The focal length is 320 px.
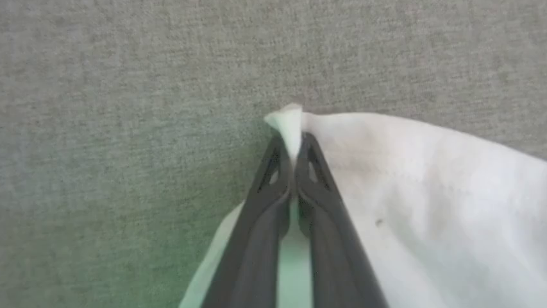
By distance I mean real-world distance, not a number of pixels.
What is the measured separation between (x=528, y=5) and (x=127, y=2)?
0.509 ft

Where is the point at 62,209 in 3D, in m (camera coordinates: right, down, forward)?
(-0.076, 0.020, 0.117)

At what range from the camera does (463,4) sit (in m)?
0.12

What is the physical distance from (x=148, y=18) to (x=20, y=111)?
2.21 inches

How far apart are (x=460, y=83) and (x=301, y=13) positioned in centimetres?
6.8

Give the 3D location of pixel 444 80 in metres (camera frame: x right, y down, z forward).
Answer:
(0.066, -0.028, 0.118)

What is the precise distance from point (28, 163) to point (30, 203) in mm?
15

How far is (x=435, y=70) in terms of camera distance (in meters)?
0.12

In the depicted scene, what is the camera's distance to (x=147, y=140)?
11.5cm

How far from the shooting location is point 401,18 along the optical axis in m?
0.12

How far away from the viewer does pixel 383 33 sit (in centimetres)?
11.5

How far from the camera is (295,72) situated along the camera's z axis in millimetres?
115

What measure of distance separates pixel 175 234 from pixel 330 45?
0.297 feet

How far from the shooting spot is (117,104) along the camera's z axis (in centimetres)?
11.3

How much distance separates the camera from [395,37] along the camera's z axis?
0.378 feet

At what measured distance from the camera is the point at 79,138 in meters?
0.11

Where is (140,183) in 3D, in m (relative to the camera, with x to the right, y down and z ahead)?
(-0.048, 0.010, 0.117)

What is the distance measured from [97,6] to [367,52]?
0.327 feet
